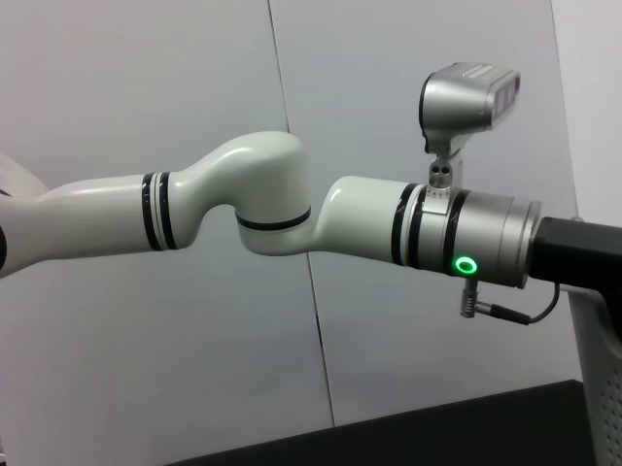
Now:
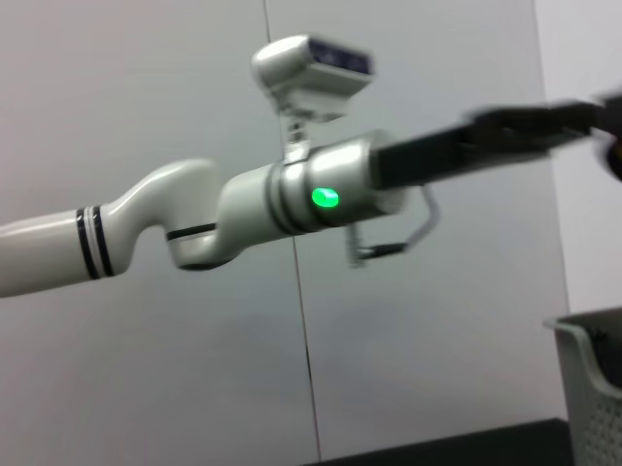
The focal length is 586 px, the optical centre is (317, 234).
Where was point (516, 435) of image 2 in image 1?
[529, 401]
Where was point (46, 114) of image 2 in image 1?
[41, 85]
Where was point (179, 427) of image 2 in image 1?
[189, 399]
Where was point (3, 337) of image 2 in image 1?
[9, 313]
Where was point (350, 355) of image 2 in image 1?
[359, 325]
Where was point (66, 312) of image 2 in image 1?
[71, 287]
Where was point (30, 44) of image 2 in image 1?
[23, 13]
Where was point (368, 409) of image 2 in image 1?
[378, 378]
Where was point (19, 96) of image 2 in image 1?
[14, 68]
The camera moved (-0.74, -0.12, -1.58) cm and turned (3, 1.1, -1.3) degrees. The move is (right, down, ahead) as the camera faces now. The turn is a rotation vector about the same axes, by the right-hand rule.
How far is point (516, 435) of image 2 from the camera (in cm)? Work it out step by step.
Same point in image 1: (529, 401)
Lens distortion: small
Corrected for the turn = (529, 401) rotated by (-3, -1.1, 1.3) degrees = (516, 438)
Parallax in y = 438 - 435 = 3 px, too small to triangulate
Depth by eye ≈ 78.5 cm
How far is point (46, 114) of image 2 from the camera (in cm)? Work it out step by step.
Same point in image 1: (41, 85)
Lens distortion: small
Corrected for the turn = (41, 85) rotated by (-3, -1.1, 1.3) degrees = (34, 110)
Parallax in x = 34 - 46 = -12 px
Pixels from centre = 34 - 317 = -283 px
Depth = (focal length · move right - pixels from centre · move ahead) / parallax = (586 · (-0.74) - (-283) · (-1.58)) / (-12) = (-433.64 - 447.14) / (-12) = -880.78 / (-12) = 73.4 cm
